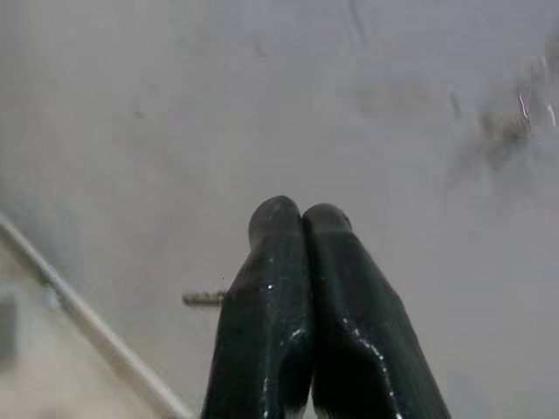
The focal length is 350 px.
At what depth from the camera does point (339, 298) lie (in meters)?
0.062

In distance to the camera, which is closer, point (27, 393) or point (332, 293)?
point (332, 293)

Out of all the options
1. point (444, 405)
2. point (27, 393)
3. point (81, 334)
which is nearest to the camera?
point (444, 405)

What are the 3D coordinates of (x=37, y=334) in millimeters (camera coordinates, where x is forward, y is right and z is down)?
(894, -614, 326)

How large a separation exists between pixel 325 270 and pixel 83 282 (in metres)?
0.973

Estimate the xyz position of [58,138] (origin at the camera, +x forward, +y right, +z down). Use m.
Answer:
(0.835, -0.527, -0.158)

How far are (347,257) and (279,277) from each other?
0.045ft

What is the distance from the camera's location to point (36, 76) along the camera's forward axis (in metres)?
0.837

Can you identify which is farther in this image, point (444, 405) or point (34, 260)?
point (34, 260)

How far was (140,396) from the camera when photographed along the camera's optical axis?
879 millimetres

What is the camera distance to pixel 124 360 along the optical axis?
861 mm

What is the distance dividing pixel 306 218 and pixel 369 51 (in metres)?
0.320

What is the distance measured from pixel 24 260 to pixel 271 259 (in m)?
1.106

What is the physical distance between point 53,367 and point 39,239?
13.14 inches

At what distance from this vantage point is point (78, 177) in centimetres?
82.6

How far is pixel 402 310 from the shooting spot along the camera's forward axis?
66 mm

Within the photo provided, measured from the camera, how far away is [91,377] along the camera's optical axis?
0.871 meters

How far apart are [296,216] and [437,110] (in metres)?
0.293

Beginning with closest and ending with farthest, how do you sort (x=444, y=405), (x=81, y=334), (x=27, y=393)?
(x=444, y=405) → (x=27, y=393) → (x=81, y=334)

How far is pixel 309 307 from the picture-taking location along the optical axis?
0.062 m

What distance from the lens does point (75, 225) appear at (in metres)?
0.852

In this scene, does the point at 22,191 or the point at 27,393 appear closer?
the point at 27,393

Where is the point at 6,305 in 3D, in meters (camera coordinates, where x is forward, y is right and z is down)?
(0.796, -0.617, 0.223)
